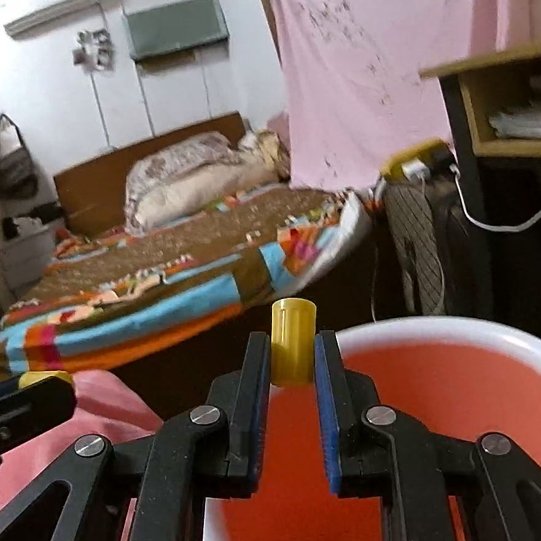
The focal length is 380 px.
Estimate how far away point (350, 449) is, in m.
0.072
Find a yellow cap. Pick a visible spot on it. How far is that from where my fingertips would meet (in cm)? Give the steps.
Where the fingertips would meet: pixel (288, 349), depth ~ 12.9 cm
Yellow cap: pixel (295, 315), depth ~ 12.5 cm
Ahead = object depth - fingertip depth = 12.5 - 12.9 = -0.4 cm
Right of the fingertips ~ 0.2 cm
Down from the fingertips ~ -1.3 cm
Straight-line distance = sqrt(ahead**2 + right**2 + down**2) = sqrt((-0.4)**2 + 0.2**2 + (-1.3)**2) = 1.4 cm
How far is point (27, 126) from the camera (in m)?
2.173
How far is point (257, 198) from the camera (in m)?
1.861
